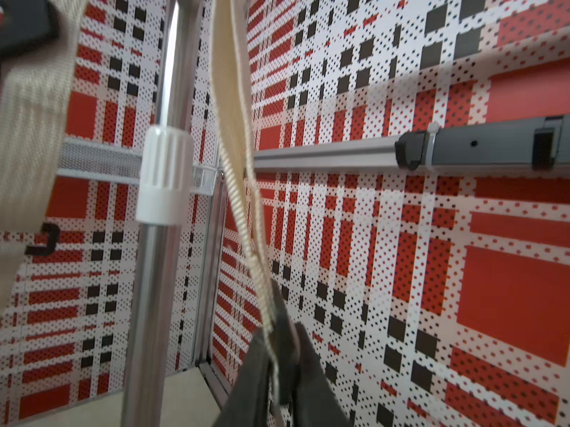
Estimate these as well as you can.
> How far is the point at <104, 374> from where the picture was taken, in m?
roughly 0.49 metres
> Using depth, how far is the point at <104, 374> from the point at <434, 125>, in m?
roughly 0.70 metres
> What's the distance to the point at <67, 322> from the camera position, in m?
roughly 0.44 metres
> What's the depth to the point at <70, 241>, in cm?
roughly 43 centimetres
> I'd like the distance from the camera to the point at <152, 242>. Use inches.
roughly 5 inches
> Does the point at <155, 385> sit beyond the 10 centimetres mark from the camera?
yes
